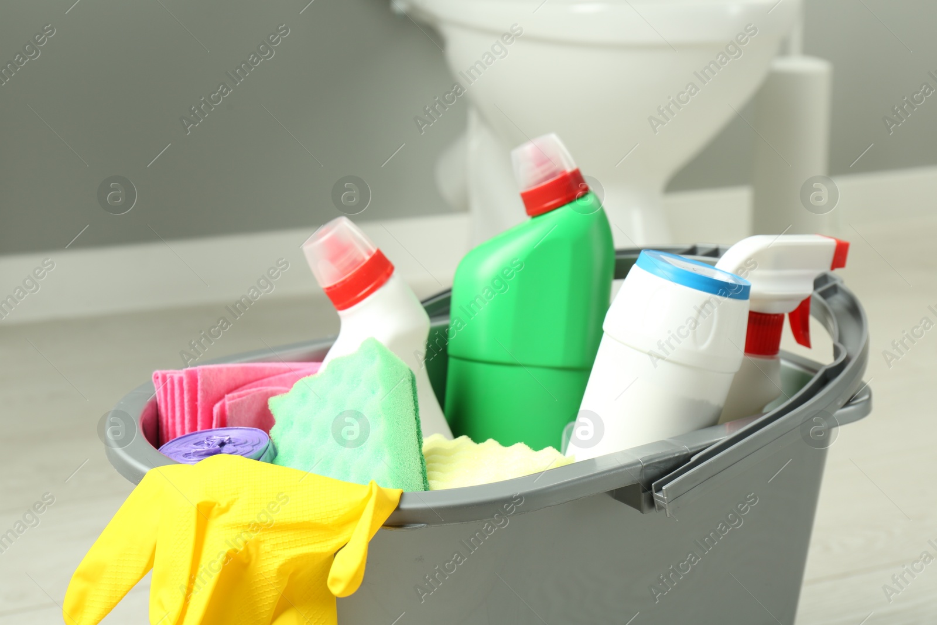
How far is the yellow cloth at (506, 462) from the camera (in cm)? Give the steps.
Endpoints: (425, 461), (572, 461)
Physical size ≈ 7.8 cm
Apparent size = 572 − 425 = 147 px
Focal length ≈ 3290 px
Distance = focal length × physical size / apparent size = 3290 × 7.8 / 147 = 174.6 cm
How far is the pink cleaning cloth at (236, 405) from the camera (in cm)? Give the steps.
Endpoints: (153, 383), (320, 365)
Physical size ≈ 9.0 cm
Apparent size = √((320 − 153)² + (383 − 365)²) = 168 px
Distance = focal length × physical size / apparent size = 3290 × 9.0 / 168 = 176.2 cm
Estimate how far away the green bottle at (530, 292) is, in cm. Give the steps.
Endpoints: (562, 141), (500, 443)
Physical size ≈ 17.1 cm
Apparent size = √((562 − 500)² + (443 − 141)²) = 308 px
Distance = focal length × physical size / apparent size = 3290 × 17.1 / 308 = 182.7 cm
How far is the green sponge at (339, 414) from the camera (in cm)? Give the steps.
Endpoints: (269, 433), (422, 432)
Physical size ≈ 8.0 cm
Apparent size = √((422 − 269)² + (433 − 432)²) = 153 px
Distance = focal length × physical size / apparent size = 3290 × 8.0 / 153 = 172.0 cm
